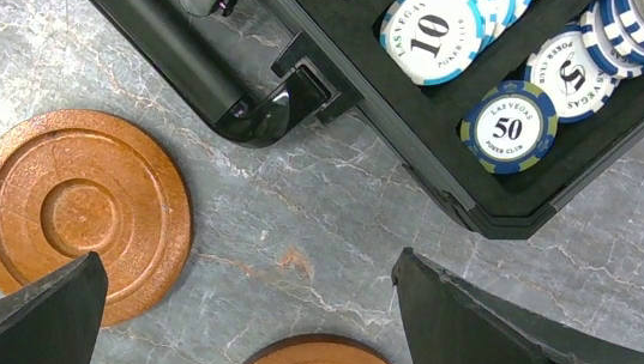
the point at [425, 91] z distance from camera: 9.0 in
the point at [359, 84] / the point at [296, 96] distance: 1.0 in
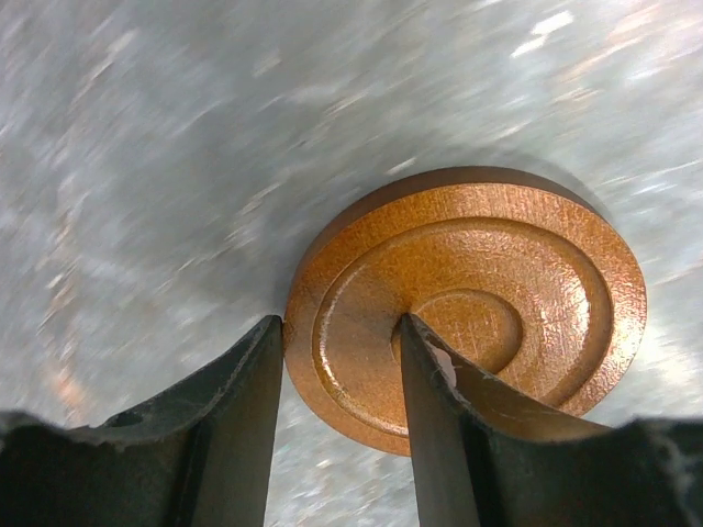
the point at [64, 238] z distance from camera: 5.5 in
the point at [569, 51] / the point at [390, 108] distance: 1.7 in
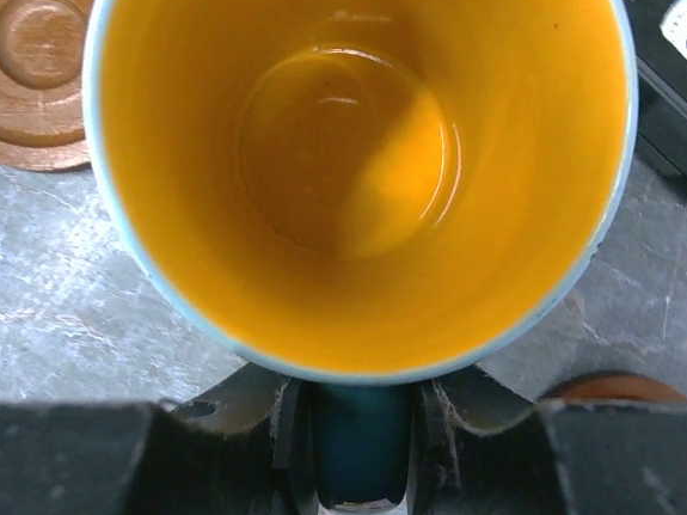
the point at [625, 114] z distance from camera: 3.0 in
the point at [625, 114] / the point at [109, 507] distance: 3.2 in
